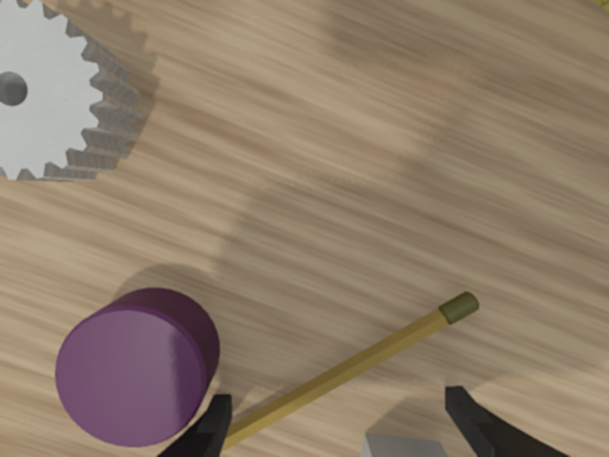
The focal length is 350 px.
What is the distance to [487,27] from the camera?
111mm

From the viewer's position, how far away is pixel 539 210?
117mm

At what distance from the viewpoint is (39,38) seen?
0.282ft

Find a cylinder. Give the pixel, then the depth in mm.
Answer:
[138,367], 98 mm

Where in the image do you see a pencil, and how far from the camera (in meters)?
(352, 367), 0.115 meters

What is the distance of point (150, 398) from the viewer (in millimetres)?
99

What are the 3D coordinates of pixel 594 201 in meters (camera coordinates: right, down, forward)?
(0.098, -0.009, 0.117)

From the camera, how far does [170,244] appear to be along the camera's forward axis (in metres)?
0.115

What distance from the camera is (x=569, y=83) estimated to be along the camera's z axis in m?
0.113

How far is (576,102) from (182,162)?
0.428 feet

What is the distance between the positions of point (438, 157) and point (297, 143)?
4.7 cm

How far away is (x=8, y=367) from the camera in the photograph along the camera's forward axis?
0.118m

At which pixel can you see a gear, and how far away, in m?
[60,98], 0.088 m

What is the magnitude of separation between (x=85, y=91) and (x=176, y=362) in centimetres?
7.6

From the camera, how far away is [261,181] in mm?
114

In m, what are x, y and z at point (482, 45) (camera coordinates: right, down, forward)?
(0.057, -0.059, 0.111)

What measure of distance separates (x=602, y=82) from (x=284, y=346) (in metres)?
0.137
